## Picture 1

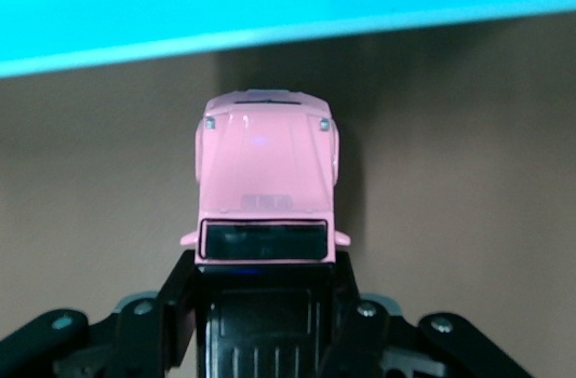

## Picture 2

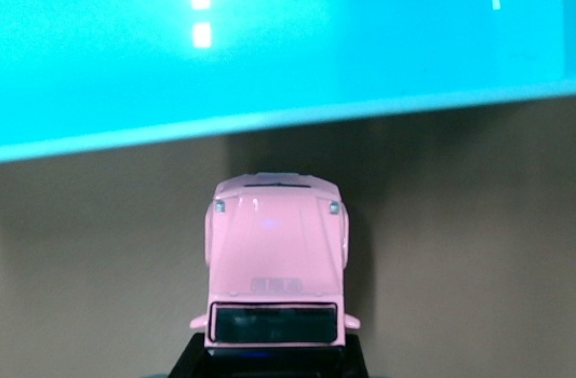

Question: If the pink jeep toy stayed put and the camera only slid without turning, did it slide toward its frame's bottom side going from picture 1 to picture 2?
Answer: No.

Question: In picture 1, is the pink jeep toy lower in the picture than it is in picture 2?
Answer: No.

